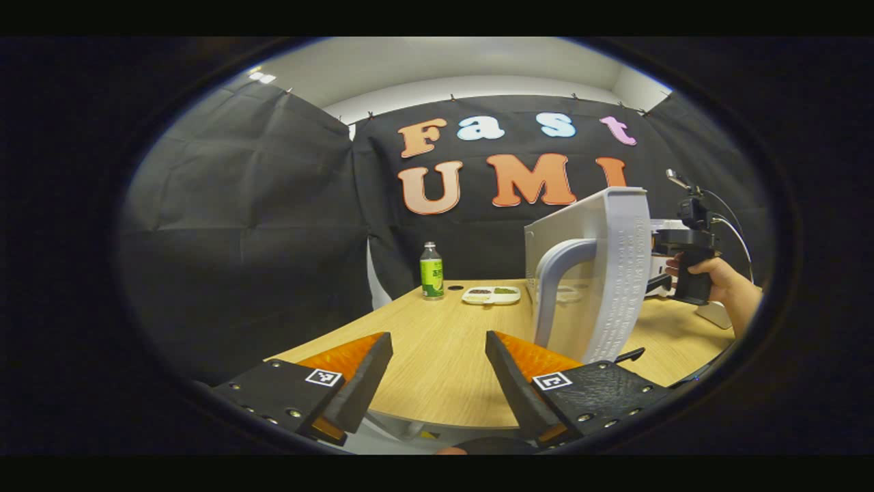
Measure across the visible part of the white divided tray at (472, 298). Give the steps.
Physical span ≈ 17.1 cm
Edges: (462, 295), (520, 295)
Span in pixels = 520 − 462 = 58 px
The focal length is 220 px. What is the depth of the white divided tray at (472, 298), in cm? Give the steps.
Depth = focal length × physical span / span in pixels = 220 × 17.1 / 58 = 64.9 cm
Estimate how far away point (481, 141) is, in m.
0.868
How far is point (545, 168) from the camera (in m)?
0.766
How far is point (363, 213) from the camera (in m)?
1.091
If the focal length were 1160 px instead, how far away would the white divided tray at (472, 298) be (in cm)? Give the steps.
Depth = focal length × physical span / span in pixels = 1160 × 17.1 / 58 = 342.0 cm
